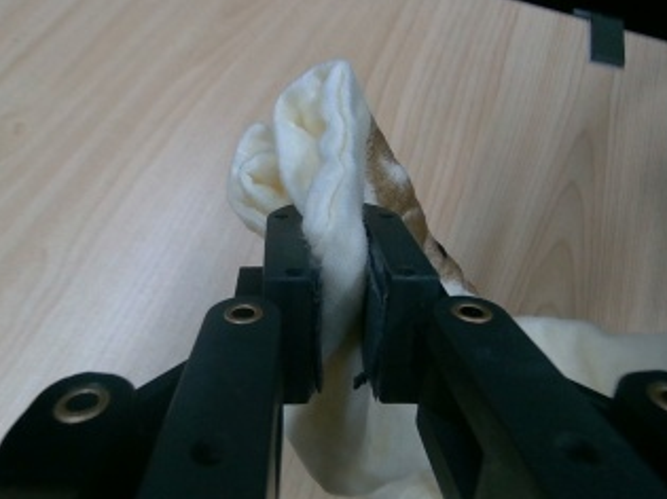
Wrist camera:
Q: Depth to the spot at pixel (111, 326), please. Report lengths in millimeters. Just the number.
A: 204
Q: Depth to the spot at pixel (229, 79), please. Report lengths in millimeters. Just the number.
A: 279
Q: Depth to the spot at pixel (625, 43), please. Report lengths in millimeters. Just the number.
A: 319
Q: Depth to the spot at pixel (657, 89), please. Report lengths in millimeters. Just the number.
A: 301
